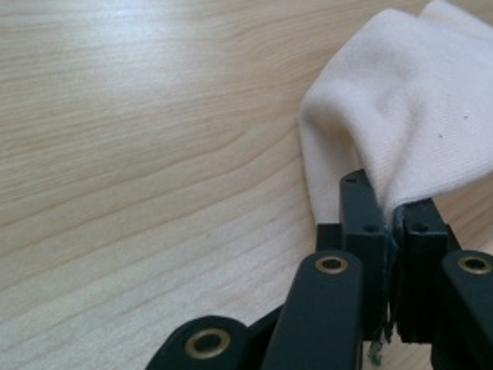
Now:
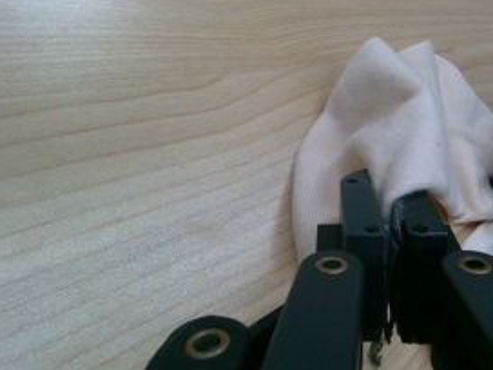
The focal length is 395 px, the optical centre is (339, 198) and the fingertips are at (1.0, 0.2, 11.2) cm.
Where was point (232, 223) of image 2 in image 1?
[263, 289]
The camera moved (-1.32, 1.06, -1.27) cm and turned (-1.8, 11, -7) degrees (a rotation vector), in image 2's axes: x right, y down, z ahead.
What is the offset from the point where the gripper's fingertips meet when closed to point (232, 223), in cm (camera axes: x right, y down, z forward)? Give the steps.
Same point in image 1: (263, 289)
Lens distortion: small
Without the rotation = (263, 289) rotated by (1.8, -11, 7) degrees = (171, 266)
Parallax in x = 171 - 232 = -61 px
Pixels from centre = 171 - 339 = -168 px
Depth = (focal length · move right - pixels from centre · move ahead) / parallax = (395 · (-1.32) - (-168) · (-1.27)) / (-61) = (-521.4 - 213.36) / (-61) = -734.76 / (-61) = 12.0 cm
Right of the camera = (x - centre x) · depth / focal length = (232 - 339) · 12.0 / 395 = -3.3 cm
Down from the camera = (y - centre y) · depth / focal length = (223 - 198) · 12.0 / 395 = 0.8 cm
Offset = (right, down, depth) - fingertips = (-3.3, 0.8, 12.0) - (1.0, 0.2, 11.2) = (-4.3, 0.6, 0.8) cm
If I closed now, would that point be between the fingertips? maybe
